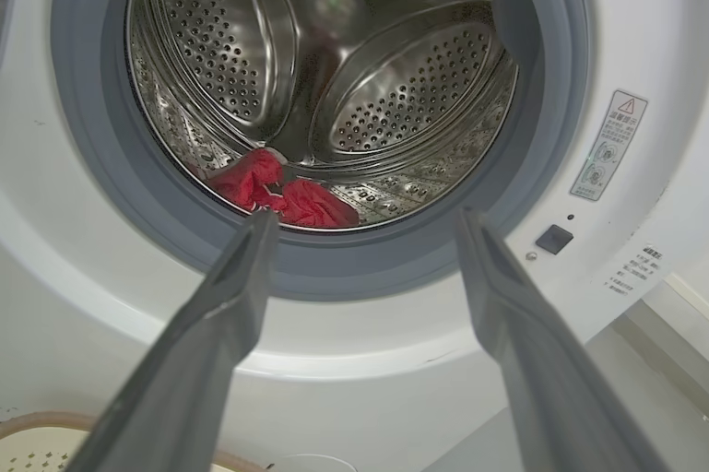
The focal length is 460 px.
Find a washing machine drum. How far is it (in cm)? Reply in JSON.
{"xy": [323, 34], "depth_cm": 64.6}
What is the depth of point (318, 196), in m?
0.498
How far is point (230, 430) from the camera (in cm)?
45.5
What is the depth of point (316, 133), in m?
0.732
